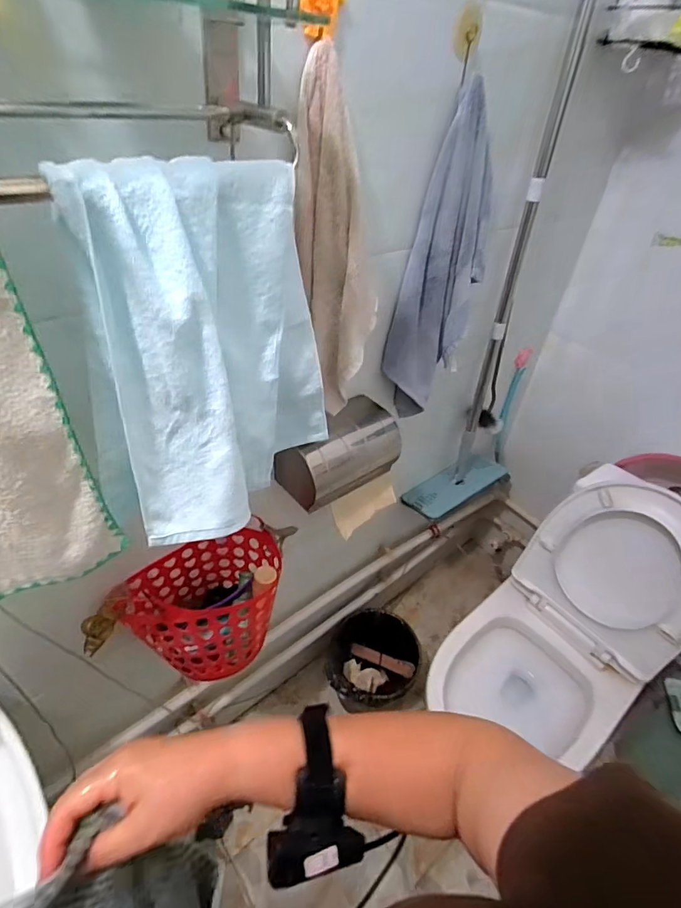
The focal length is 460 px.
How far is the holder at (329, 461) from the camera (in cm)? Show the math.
Opposite edges: (289, 495), (393, 416)
True span ~ 24.0 cm
Apparent span = sqrt((393 - 289)**2 + (495 - 416)**2) = 131 px
Depth = focal length * true span / apparent span = 460 * 24.0 / 131 = 84.3 cm
